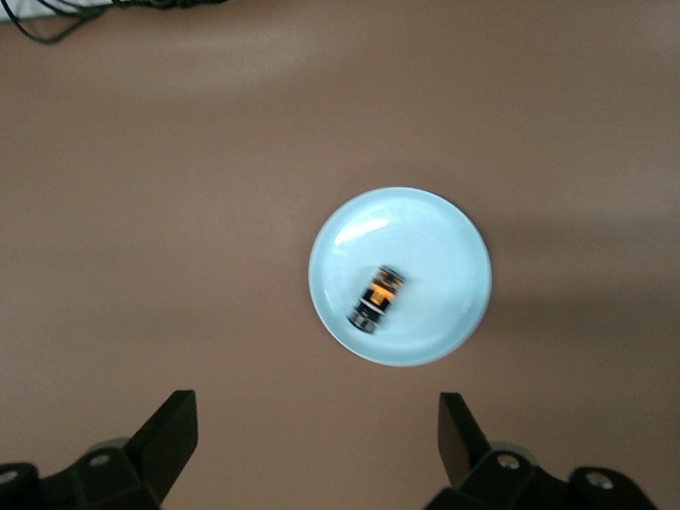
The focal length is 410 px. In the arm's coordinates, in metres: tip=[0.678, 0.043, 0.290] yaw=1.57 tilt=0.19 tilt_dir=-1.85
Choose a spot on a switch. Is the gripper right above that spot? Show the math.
Switch: at (376, 298)
Going straight down, the gripper lands at: (378, 311)
Offset right in the image ≈ -0.002 m
Offset up in the image ≈ 0.013 m
Image right, in the arm's axes = (cos(yaw), sin(yaw)) = (cos(1.57), sin(1.57)) = (0.001, 1.000)
Image up, in the arm's axes = (-sin(yaw), cos(yaw)) = (-1.000, 0.001)
Move = offset right × image right + offset up × image up = -0.002 × (0.001, 1.000) + 0.013 × (-1.000, 0.001) = (-0.013, -0.002) m
Goal = tip + move = (0.678, 0.043) + (-0.013, -0.002) = (0.665, 0.041) m
Distance to move = √((-0.013)² + (-0.002)²) = 0.013 m
Lined up (within 0.02 m)? 0.013 < 0.02, so yes
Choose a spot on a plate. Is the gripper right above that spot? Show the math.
Plate: at (441, 244)
Going straight down, the gripper lands at: (378, 311)
Offset right in the image ≈ 0.063 m
Offset up in the image ≈ 0.065 m
Image right, in the arm's axes = (cos(yaw), sin(yaw)) = (cos(1.57), sin(1.57)) = (0.001, 1.000)
Image up, in the arm's axes = (-sin(yaw), cos(yaw)) = (-1.000, 0.001)
Move = offset right × image right + offset up × image up = 0.063 × (0.001, 1.000) + 0.065 × (-1.000, 0.001) = (-0.065, 0.063) m
Goal = tip + move = (0.678, 0.043) + (-0.065, 0.063) = (0.613, 0.106) m
Distance to move = √((-0.065)² + 0.063²) = 0.091 m
Lined up (within 0.02 m)? 0.091 ≥ 0.02, so no
